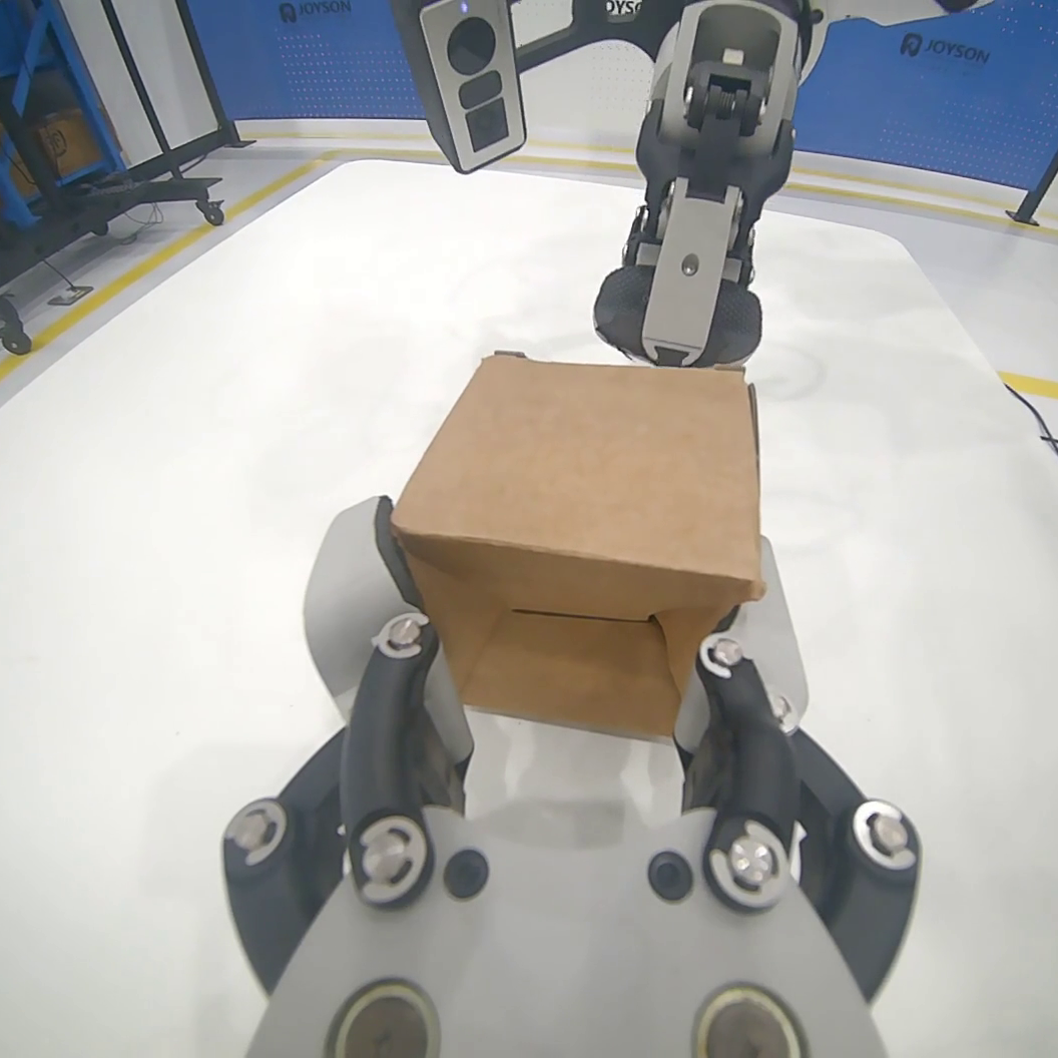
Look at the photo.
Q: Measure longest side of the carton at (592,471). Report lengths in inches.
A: 4.3 in
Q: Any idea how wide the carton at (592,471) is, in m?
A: 0.073 m
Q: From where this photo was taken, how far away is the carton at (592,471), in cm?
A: 11.0 cm
